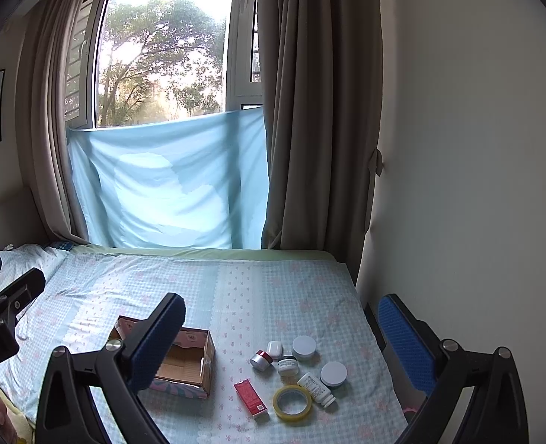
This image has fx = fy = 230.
Q: Depth comparison between the red carton and the spot at <292, 301>: which is farther?
A: The spot at <292, 301>
Q: Where in the image can you see a yellow tape roll?
A: <292, 403>
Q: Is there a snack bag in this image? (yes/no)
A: No
